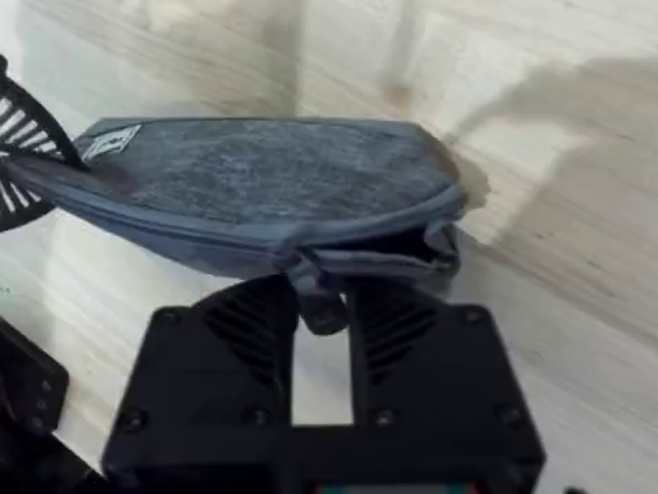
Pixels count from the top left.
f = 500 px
How much distance separates the camera from the surface at (635, 41) in cm?
approx. 20.8 cm

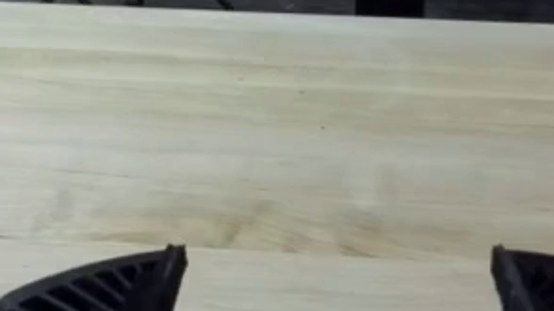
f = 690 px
How much distance separates the camera from the surface at (311, 138) in cm?
approx. 49.6 cm

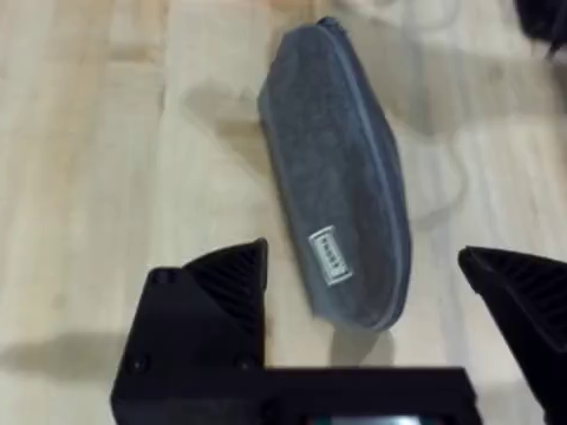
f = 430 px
How much distance separates the camera from the surface at (248, 87) in cm?
approx. 36.4 cm

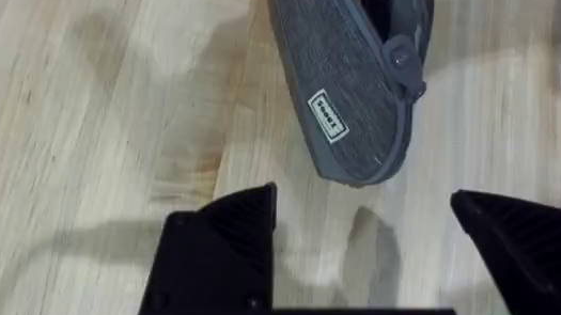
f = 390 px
How much distance separates the camera from the surface at (76, 146) in cm?
approx. 28.7 cm

